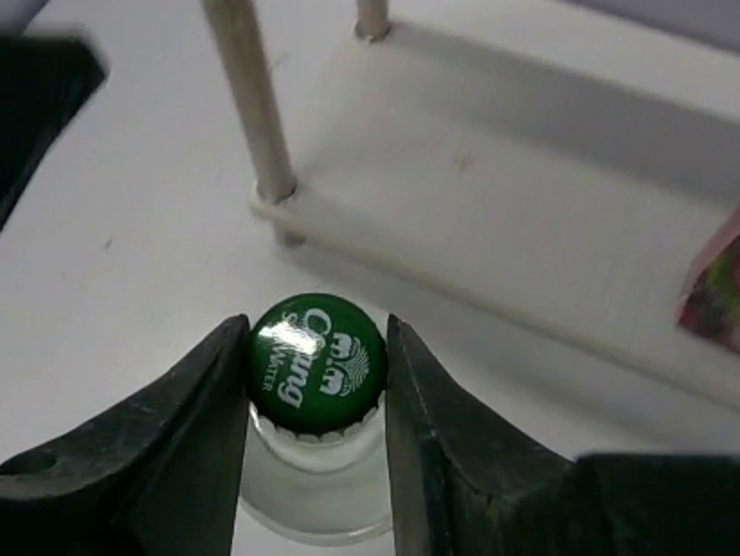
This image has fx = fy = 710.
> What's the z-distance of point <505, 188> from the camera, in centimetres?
around 48 cm
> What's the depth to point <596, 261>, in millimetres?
around 453 mm
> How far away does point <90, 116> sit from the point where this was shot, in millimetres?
around 597 mm
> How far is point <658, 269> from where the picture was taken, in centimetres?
around 45 cm
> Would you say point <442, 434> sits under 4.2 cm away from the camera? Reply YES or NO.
NO
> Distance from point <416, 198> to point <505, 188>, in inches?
around 2 in
